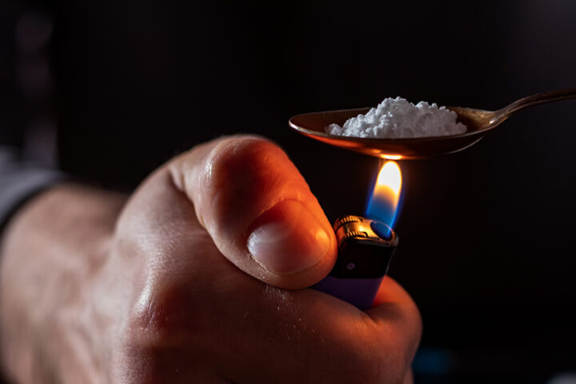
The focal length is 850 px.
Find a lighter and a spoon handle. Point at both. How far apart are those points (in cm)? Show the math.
Lighter: pixel (366, 244), depth ≈ 19.6 cm
Spoon handle: pixel (575, 94), depth ≈ 20.2 cm
Difference across the image ≈ 6.1 cm
Depth difference = 20.2 - 19.6 = 0.6 cm
Total distance = sqrt(difference across the image^2 + depth difference^2) = sqrt(6.1^2 + 0.6^2) = 6.1 cm
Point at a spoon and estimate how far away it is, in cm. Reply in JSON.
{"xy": [446, 141], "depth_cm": 20.0}
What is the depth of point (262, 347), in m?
0.196
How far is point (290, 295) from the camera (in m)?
0.198
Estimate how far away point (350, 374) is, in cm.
19.9
